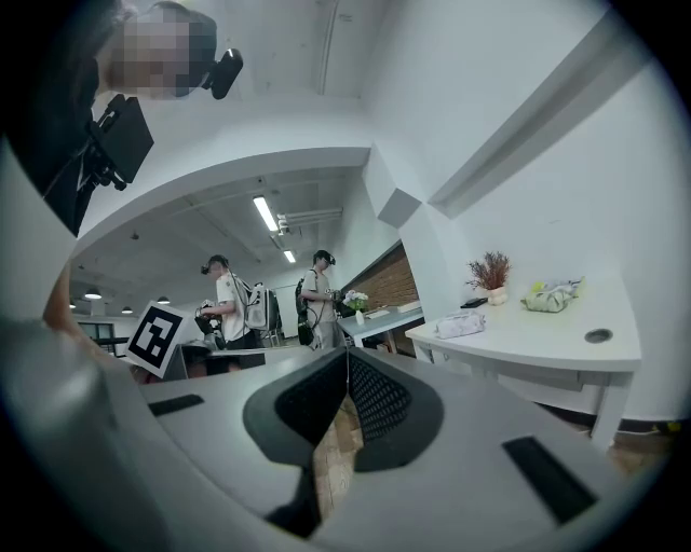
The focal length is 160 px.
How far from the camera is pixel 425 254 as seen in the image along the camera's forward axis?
3.533ft

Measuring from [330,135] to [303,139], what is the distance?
225 mm

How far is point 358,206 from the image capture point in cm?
226.7

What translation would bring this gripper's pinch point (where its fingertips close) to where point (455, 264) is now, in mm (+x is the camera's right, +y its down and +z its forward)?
(663, -103, 809)

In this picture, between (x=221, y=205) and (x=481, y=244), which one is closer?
(x=481, y=244)

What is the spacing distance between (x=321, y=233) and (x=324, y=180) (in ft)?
5.974

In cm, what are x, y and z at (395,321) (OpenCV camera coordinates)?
(38.2, 40.4, 129.0)

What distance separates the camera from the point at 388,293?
2.254 m

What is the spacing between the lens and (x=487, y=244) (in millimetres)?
782

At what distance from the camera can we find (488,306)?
67.7 cm

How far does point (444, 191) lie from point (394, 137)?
0.639m

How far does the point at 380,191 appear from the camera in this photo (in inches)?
46.88

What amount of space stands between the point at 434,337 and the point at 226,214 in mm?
3773

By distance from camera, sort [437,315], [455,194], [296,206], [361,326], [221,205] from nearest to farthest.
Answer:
[455,194]
[437,315]
[361,326]
[221,205]
[296,206]

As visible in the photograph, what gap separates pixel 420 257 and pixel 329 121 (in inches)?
55.07

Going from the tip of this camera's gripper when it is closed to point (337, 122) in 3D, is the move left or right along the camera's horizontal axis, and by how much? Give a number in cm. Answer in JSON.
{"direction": "left", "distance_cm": 9.7}

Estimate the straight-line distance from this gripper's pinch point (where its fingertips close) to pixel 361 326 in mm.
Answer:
1297

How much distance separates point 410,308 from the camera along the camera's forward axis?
1.388 m

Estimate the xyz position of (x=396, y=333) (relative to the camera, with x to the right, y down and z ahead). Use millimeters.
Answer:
(680, 874, 2220)

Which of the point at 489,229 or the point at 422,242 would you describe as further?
the point at 422,242

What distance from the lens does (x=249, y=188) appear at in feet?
7.690

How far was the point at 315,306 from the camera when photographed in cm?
184.4

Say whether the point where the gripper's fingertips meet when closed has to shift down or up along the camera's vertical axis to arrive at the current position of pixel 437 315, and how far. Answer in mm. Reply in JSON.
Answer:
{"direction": "down", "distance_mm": 249}

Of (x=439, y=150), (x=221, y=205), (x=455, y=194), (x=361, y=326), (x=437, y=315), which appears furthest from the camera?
(x=221, y=205)

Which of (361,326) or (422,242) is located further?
(361,326)

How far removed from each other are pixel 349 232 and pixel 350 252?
0.422 m

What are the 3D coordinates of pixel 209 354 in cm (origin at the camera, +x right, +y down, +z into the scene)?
(-12.9, 7.6, 11.6)
